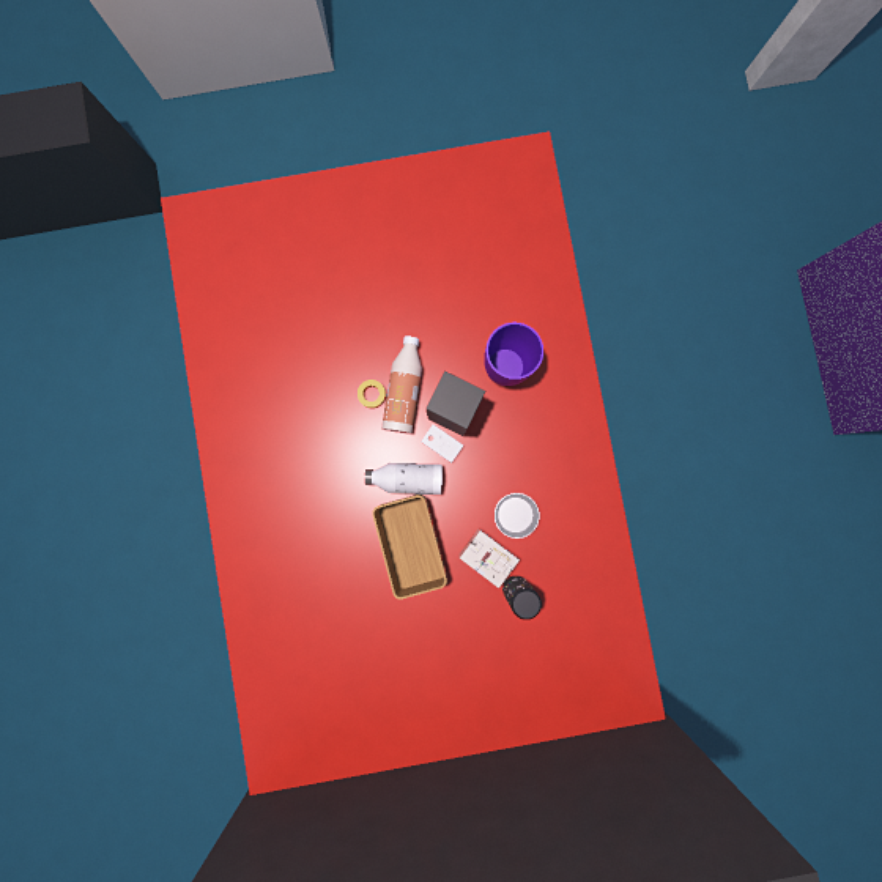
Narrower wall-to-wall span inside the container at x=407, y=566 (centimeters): 9.2
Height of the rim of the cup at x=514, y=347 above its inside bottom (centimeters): 14.2
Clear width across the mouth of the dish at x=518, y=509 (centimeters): 8.3
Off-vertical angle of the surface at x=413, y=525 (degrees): 90
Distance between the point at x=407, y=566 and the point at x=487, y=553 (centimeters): 16.2
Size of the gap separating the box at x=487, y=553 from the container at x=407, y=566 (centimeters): 3.2
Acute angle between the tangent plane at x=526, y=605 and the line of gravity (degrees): 90
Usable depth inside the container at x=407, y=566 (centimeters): 7.8
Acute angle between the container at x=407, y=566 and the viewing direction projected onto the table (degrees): 15
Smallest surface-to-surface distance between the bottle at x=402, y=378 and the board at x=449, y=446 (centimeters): 2.4
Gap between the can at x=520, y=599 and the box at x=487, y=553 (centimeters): 1.1
